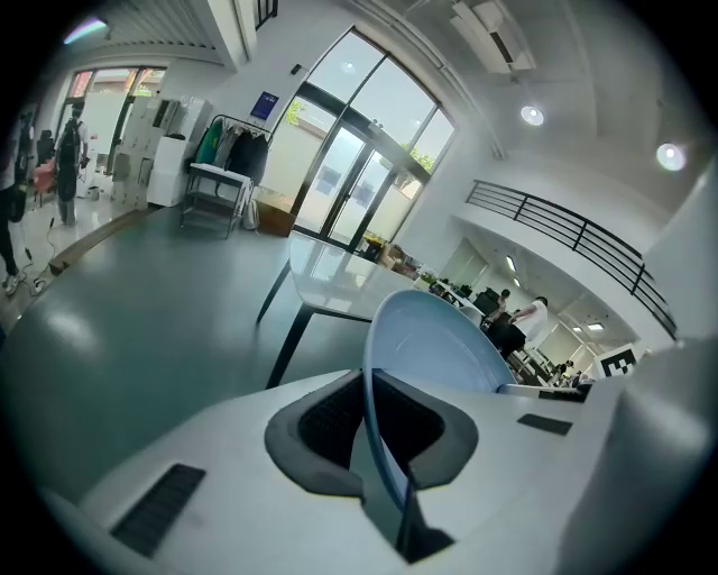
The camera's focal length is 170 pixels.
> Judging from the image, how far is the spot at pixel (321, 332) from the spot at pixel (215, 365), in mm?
About 807 millimeters apart.
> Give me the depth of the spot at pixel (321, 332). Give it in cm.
I'd say 137.2 centimeters.
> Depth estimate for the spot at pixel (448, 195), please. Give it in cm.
About 390.4 centimeters.
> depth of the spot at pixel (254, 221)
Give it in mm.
2287 millimeters from the camera.
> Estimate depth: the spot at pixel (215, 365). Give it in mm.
About 704 millimeters from the camera.
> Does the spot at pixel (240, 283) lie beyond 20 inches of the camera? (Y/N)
Y
